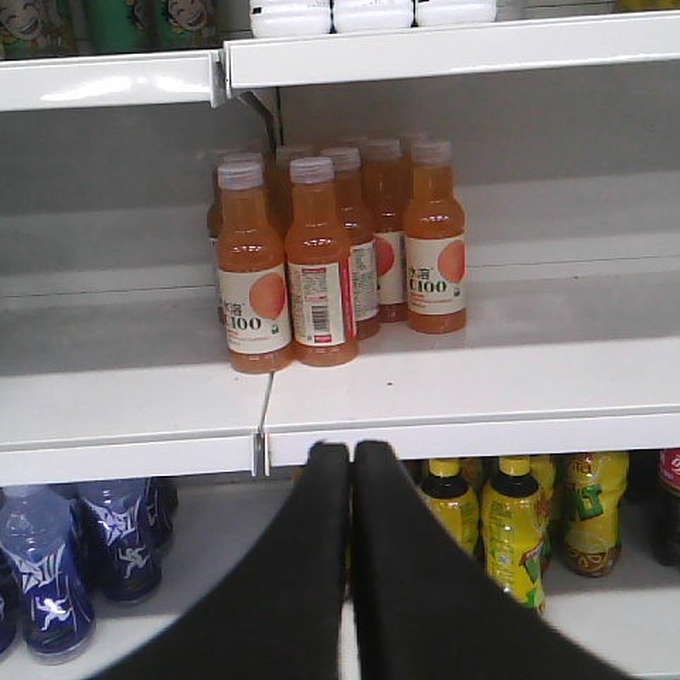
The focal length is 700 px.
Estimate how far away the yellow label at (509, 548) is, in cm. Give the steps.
Physical size ≈ 5.5 cm
Endpoints: (485, 548), (541, 548)
Apparent size = 541 - 485 = 56 px
Depth = focal length · physical size / apparent size = 700 · 5.5 / 56 = 68.8 cm
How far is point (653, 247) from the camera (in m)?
0.877
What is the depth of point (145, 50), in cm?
74.1
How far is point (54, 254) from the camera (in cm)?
88.1
